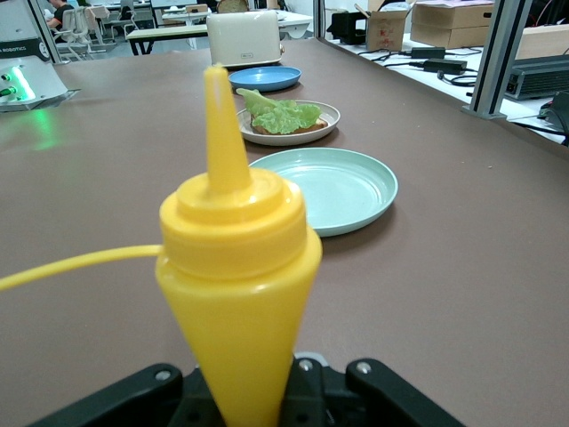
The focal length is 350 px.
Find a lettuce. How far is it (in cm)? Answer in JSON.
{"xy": [283, 117], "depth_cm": 58.5}
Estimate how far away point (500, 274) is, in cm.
30.9
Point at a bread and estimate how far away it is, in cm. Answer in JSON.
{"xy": [321, 124], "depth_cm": 60.3}
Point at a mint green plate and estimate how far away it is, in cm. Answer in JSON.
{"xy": [348, 187], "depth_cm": 43.9}
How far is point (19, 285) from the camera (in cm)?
33.2
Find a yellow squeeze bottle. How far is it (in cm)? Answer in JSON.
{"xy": [237, 264], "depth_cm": 7.0}
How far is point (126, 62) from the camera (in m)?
1.374
